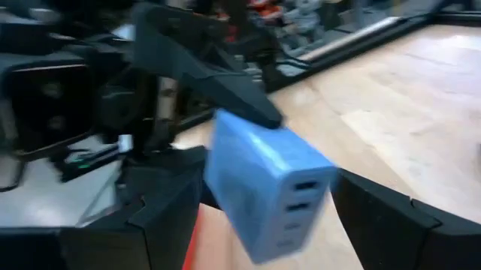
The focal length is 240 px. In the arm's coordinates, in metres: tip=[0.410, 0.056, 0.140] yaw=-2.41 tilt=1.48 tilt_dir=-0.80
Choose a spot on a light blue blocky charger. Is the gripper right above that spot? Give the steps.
Light blue blocky charger: pixel (267, 196)
Going straight down, the gripper lands at: (265, 177)
Gap right in the picture: about 0.002 m
Gap up in the picture: about -0.025 m
Picture right, in the arm's axes = (cos(yaw), sin(yaw)) = (cos(-2.41), sin(-2.41)) = (-0.744, -0.668)
Picture up, in the arm's axes = (-sin(yaw), cos(yaw)) = (0.668, -0.744)
Move = gap right * picture right + gap up * picture up = 0.002 * (-0.744, -0.668) + (-0.025) * (0.668, -0.744) = (-0.018, 0.017) m
New position = tip + move = (0.410, 0.056) + (-0.018, 0.017) = (0.392, 0.073) m
Distance to move = sqrt((-0.018)^2 + 0.017^2) = 0.025 m
Lined up (within 0.02 m)? 0.025 >= 0.02, so no
